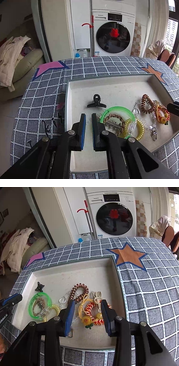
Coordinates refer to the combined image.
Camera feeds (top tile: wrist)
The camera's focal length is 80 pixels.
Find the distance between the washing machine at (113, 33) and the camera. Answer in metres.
Approximately 0.936m.
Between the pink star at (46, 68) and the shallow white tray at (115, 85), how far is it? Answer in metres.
I get 0.298m.
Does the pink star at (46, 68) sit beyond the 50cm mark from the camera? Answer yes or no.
no
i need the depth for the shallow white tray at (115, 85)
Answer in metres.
Estimated at 0.244m.
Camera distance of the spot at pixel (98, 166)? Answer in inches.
Around 4.2in.
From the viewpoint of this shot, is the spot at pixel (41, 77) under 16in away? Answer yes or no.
yes
